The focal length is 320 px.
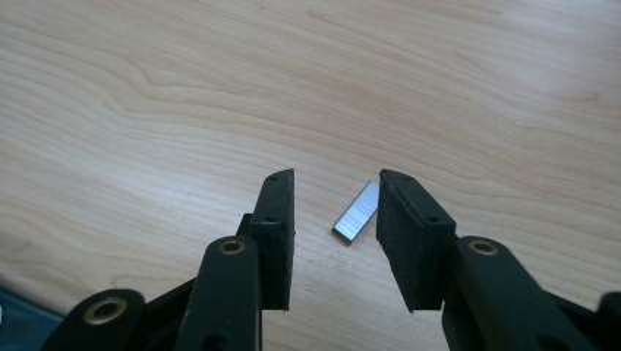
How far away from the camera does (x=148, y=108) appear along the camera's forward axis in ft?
0.678

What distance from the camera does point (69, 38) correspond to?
0.232 meters

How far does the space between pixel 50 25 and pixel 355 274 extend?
28.3 cm

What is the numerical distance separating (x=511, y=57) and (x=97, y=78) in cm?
29.4

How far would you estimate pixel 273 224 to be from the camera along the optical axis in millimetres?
74

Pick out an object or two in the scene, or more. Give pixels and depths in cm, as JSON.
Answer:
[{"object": "staple strip", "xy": [356, 212], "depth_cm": 16.8}]

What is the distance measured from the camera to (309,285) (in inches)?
6.38

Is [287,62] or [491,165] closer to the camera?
[491,165]

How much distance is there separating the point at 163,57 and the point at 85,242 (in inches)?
5.24

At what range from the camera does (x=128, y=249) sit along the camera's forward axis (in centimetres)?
16.9

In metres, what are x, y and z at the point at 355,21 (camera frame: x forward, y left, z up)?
(0.244, -0.035, 0.119)

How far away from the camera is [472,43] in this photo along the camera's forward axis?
23.5 centimetres

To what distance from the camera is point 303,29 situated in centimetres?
23.8

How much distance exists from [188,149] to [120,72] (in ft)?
0.275

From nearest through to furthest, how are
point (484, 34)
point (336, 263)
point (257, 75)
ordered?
point (336, 263) → point (257, 75) → point (484, 34)

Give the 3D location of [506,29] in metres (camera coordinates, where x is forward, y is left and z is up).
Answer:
(0.242, -0.150, 0.112)

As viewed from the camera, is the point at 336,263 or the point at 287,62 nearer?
the point at 336,263

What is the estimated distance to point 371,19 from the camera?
0.802 feet
